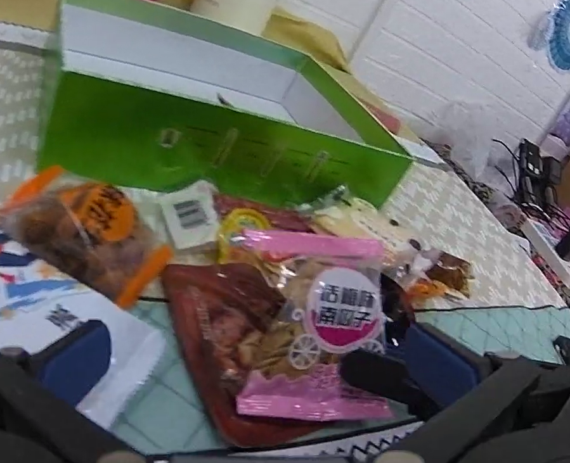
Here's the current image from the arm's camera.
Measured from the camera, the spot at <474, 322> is 0.361 metres away.
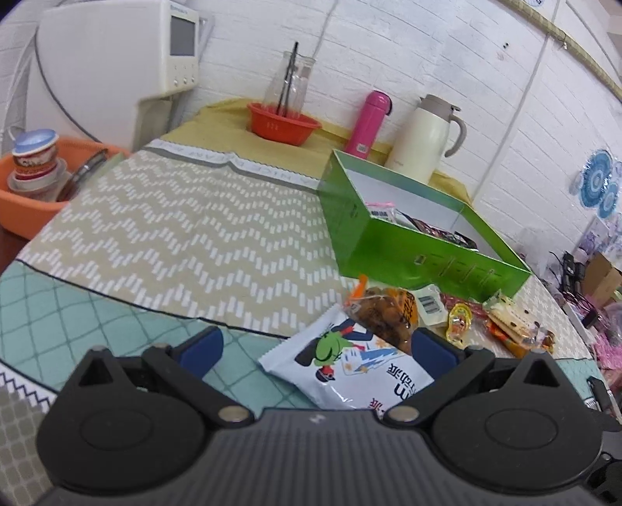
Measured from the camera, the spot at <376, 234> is 0.259 metres away.
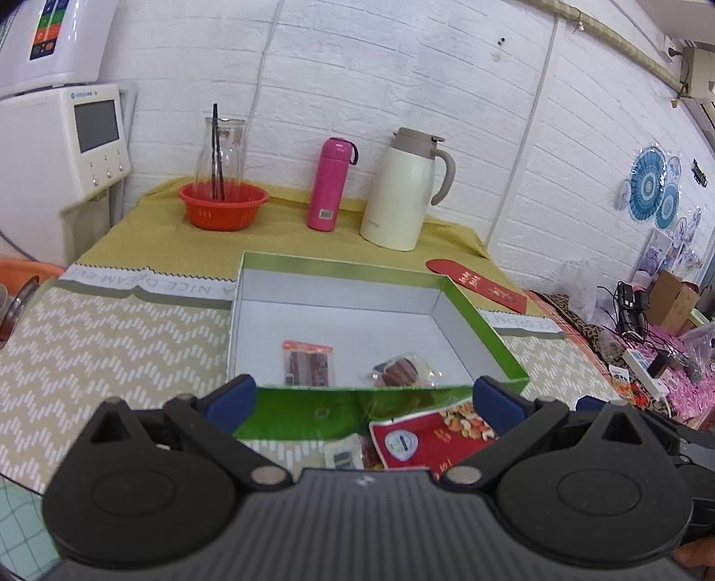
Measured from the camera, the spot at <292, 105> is 0.617 metres away.
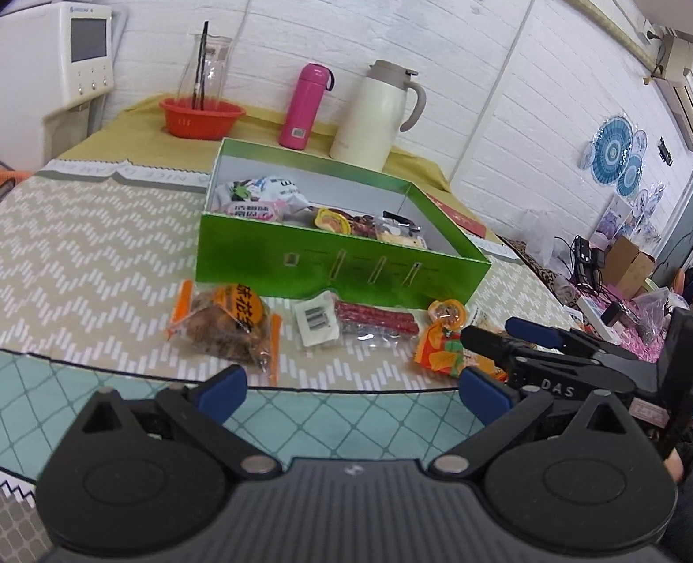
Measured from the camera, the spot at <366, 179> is 0.447 metres away.
